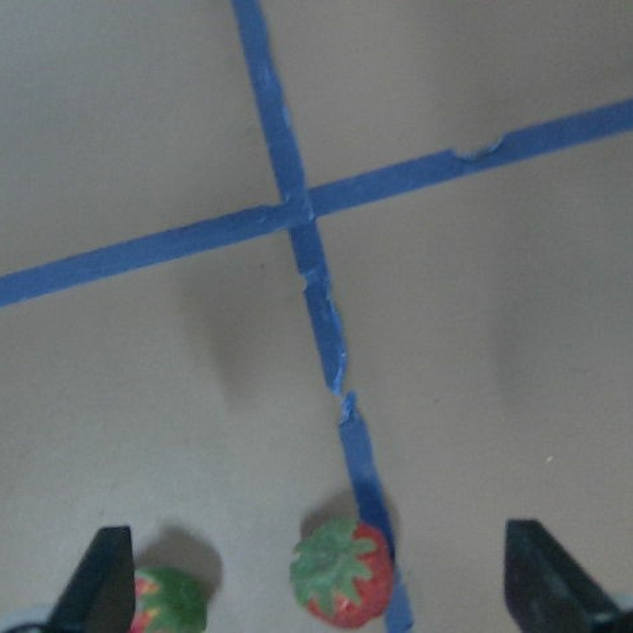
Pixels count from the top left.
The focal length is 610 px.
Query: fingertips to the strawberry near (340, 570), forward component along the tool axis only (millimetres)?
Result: 22 mm
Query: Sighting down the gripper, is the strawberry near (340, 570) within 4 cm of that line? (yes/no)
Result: yes
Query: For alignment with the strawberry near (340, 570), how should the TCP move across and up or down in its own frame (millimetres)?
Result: 9 mm right, 20 mm down
